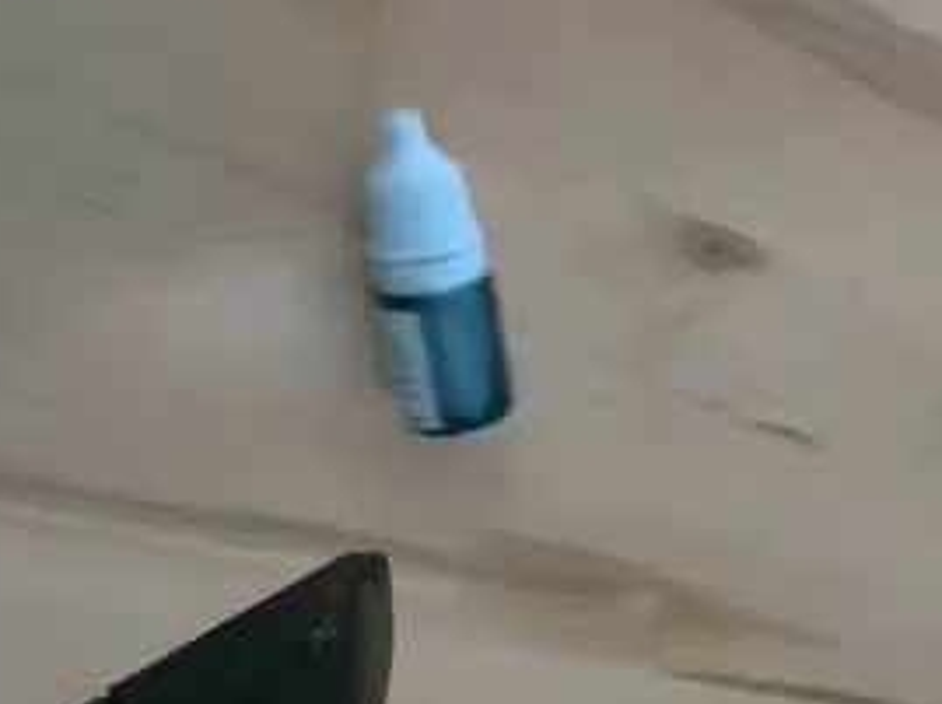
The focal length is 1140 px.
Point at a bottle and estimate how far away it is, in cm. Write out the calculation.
Pixel: (432, 292)
Opposite edges: (401, 109), (458, 433)
Apparent span = √((458 − 401)² + (433 − 109)²) = 329 px
Real span ≈ 5.2 cm
Depth = focal length × real span ÷ apparent span = 1140 × 5.2 ÷ 329 = 18.0 cm
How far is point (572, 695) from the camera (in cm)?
23.5
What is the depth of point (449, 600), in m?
0.216
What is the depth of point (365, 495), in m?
0.203
